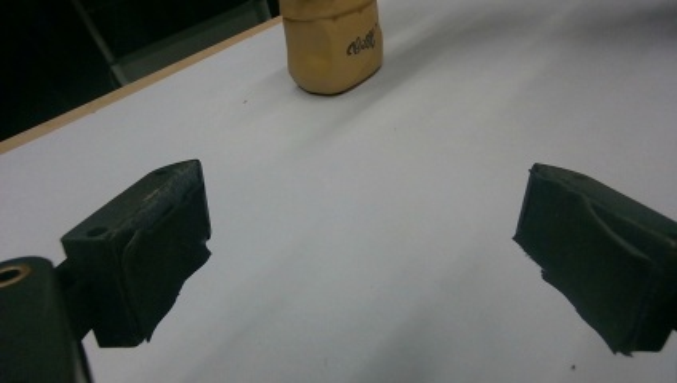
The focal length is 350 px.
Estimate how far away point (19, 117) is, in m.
1.322
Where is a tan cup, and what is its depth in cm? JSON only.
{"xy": [332, 27], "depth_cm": 25.1}
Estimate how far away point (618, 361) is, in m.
0.117
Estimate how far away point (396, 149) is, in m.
0.222
